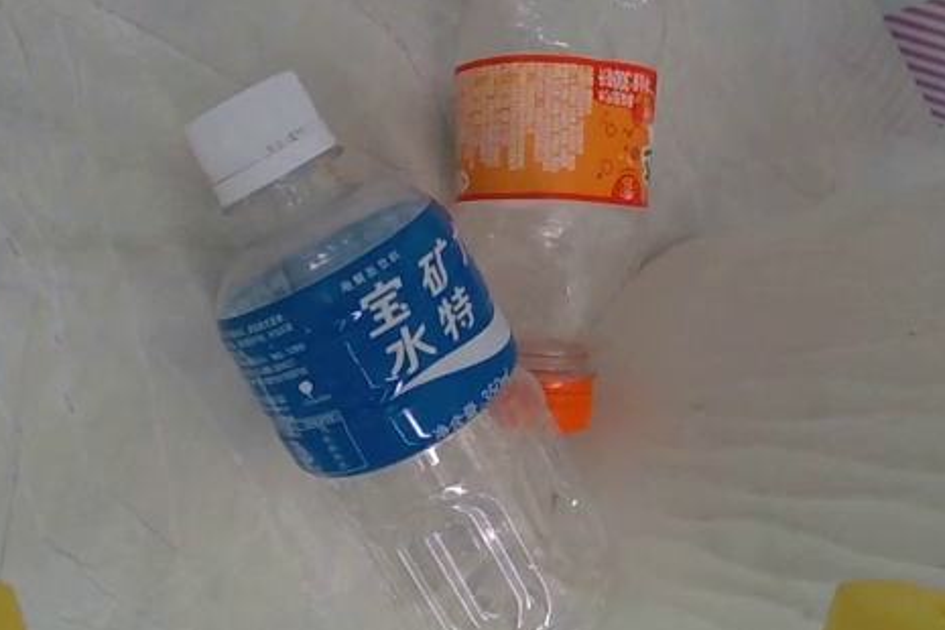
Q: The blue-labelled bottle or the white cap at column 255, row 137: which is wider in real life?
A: The blue-labelled bottle.
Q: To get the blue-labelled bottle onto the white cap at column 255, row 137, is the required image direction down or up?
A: Up.
